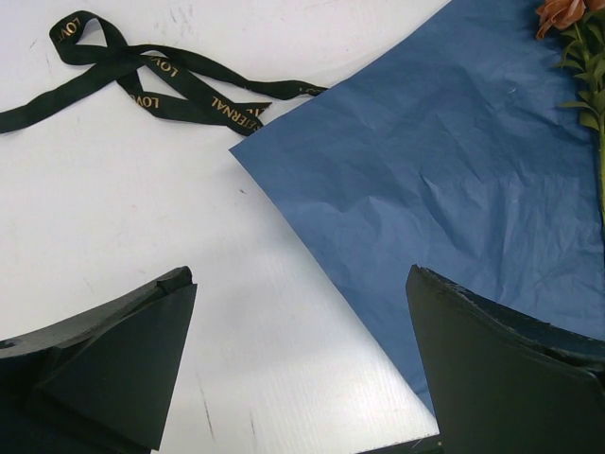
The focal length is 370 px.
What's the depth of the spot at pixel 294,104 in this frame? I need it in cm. ~38.2 cm
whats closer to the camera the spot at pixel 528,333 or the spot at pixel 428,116 the spot at pixel 528,333
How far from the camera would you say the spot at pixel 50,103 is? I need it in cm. ~39.4 cm
